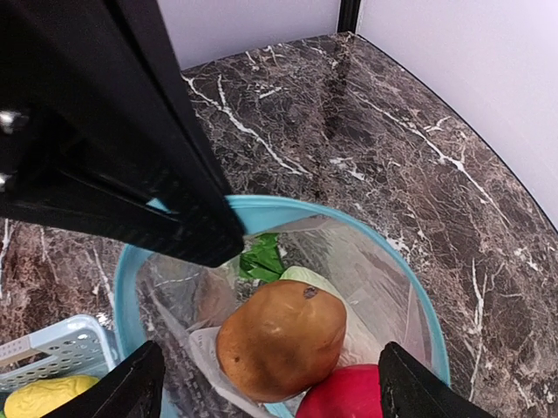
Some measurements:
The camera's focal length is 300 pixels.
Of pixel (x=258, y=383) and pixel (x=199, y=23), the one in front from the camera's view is pixel (x=258, y=383).
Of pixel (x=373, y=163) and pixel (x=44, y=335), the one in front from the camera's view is pixel (x=44, y=335).
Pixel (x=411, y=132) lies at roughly 0.360m from the camera.
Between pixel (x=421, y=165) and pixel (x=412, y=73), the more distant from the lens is pixel (x=412, y=73).
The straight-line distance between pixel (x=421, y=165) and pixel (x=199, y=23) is 0.410m.
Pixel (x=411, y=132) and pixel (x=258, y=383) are 0.352m apart.
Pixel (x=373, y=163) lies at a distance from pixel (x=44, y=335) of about 0.356m.
